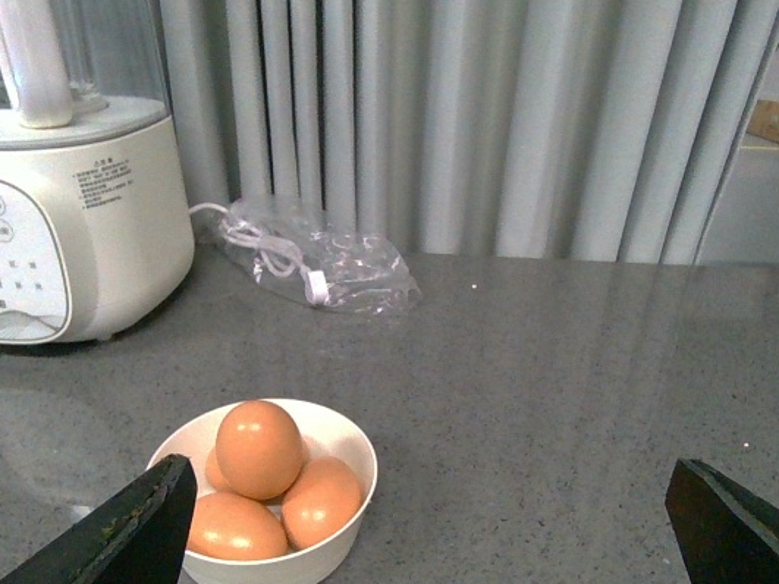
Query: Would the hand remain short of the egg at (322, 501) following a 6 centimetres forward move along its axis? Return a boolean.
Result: true
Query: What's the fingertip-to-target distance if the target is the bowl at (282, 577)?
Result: 19.2 centimetres
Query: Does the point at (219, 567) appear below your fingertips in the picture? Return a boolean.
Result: true
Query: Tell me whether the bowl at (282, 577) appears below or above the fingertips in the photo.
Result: below
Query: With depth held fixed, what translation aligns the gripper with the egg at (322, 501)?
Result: left: 3.4 centimetres; down: 14.2 centimetres
